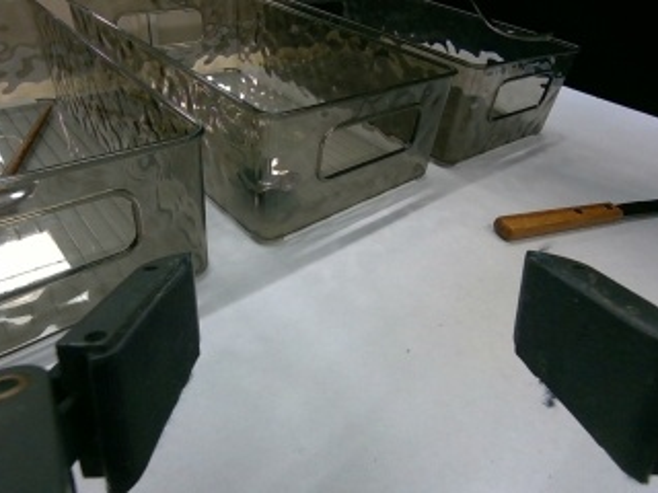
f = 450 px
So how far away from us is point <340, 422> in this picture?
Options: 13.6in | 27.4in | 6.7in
6.7in
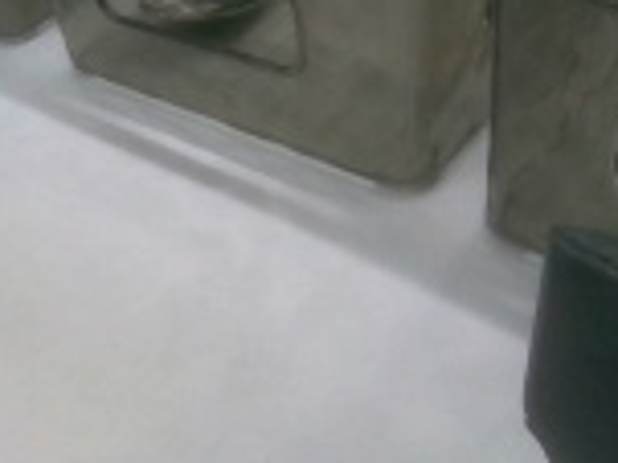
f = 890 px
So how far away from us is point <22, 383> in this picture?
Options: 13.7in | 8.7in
8.7in
